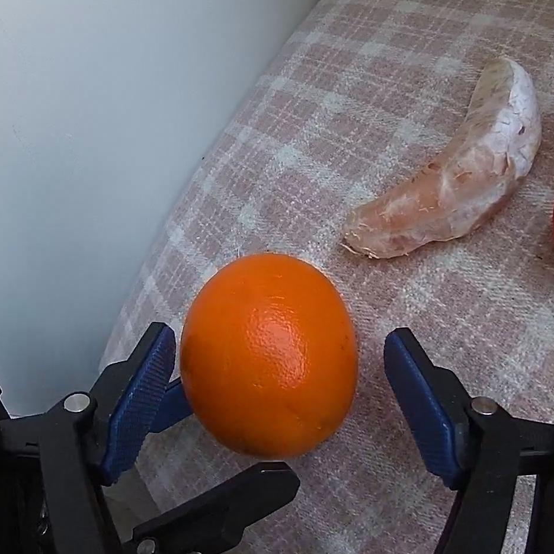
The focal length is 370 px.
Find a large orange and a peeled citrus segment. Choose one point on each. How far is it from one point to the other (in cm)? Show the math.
Large orange: at (268, 354), depth ≈ 10.1 cm
Peeled citrus segment: at (457, 178), depth ≈ 10.9 cm
Offset in the image plane ≈ 8.2 cm
Depth offset = 10.9 − 10.1 = 0.8 cm
Straight-line distance = √(offset in the image plane² + depth offset²) = √(8.2² + 0.8²) = 8.2 cm
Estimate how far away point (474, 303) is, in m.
0.114
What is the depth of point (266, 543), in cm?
12.6
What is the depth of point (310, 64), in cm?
20.7
